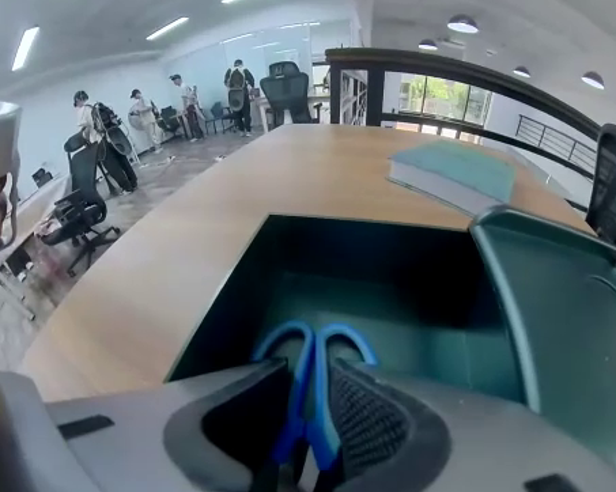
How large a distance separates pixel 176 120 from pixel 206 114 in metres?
1.120

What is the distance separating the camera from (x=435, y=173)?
0.765 feet

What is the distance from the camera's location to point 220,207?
25.4 cm

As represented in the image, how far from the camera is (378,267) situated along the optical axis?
0.132m

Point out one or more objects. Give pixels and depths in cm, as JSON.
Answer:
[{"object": "blue-handled scissors", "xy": [280, 333], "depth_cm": 11.5}, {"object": "open dark green box", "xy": [419, 291], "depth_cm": 13.3}]

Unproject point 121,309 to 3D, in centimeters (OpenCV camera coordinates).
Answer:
(-16.7, 5.4, 14.0)

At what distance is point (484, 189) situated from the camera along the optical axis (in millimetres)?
200

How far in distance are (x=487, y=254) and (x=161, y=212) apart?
1.161 ft

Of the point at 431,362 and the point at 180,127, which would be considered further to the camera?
the point at 180,127

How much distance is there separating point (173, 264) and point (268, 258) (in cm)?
11.6

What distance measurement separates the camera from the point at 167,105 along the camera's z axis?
4483 mm

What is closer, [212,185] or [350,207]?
[350,207]

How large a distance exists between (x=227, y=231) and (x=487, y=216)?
0.718 feet

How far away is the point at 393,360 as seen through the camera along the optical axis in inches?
4.38

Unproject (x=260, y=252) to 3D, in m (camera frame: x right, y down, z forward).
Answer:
(-0.029, 0.004, 0.123)

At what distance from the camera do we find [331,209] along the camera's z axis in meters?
0.231

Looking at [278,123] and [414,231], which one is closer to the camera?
[414,231]

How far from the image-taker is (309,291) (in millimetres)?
144
